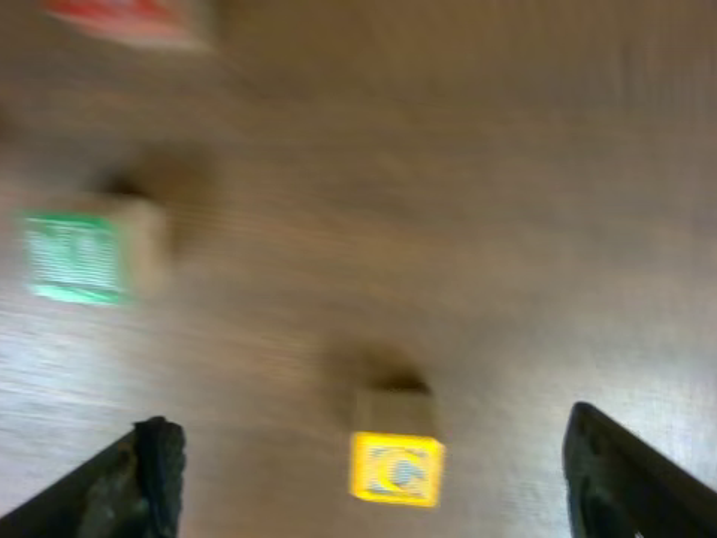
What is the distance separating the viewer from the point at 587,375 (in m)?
0.190

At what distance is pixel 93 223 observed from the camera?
0.154 metres

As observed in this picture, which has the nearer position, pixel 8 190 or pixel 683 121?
pixel 683 121

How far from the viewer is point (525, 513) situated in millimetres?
213

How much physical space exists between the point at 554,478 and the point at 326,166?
162 mm

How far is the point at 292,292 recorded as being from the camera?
0.621 ft

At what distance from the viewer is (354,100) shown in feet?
0.544

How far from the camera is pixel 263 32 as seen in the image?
161 mm

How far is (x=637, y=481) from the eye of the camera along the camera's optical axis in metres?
0.069

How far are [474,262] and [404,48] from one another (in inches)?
3.07

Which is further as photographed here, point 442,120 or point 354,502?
point 354,502

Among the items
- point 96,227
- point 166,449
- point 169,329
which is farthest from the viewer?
point 169,329

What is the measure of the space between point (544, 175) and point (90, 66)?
0.536ft

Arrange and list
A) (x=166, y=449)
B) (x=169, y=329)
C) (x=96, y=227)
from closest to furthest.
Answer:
(x=166, y=449) < (x=96, y=227) < (x=169, y=329)

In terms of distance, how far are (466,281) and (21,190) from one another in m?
0.174

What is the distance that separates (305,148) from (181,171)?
0.155 ft

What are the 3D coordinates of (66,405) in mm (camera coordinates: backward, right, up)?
(-215, -131, -61)

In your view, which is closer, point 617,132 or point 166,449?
point 166,449

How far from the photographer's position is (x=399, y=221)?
0.177m

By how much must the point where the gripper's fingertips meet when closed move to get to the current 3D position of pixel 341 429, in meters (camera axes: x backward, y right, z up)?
(-0.112, -0.006, -0.035)

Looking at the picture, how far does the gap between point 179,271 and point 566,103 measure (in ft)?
0.502

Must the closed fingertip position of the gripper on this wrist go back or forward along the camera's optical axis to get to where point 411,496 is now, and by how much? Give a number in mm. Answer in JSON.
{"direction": "forward", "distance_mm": 84}

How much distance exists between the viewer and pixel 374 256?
182 millimetres

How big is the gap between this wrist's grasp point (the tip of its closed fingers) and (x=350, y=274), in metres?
0.095

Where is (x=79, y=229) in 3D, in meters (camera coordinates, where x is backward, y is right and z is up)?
(-0.154, -0.089, 0.013)

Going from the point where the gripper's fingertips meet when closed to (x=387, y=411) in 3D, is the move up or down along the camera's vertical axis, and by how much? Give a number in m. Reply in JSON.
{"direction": "down", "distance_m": 0.022}

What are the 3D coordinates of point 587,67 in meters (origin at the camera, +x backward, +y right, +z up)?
(-0.157, 0.075, 0.065)
